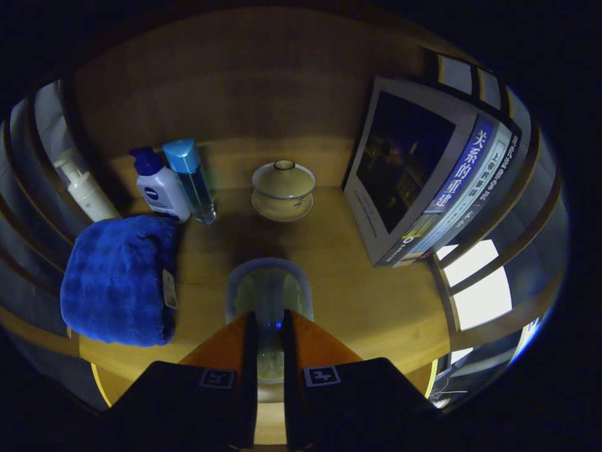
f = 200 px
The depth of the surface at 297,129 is 24.5 cm.
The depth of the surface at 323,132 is 25.5 cm.
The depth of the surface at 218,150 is 25.4 cm.
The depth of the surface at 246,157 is 27.4 cm.
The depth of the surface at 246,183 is 31.7 cm.
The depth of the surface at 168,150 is 17.2 cm.
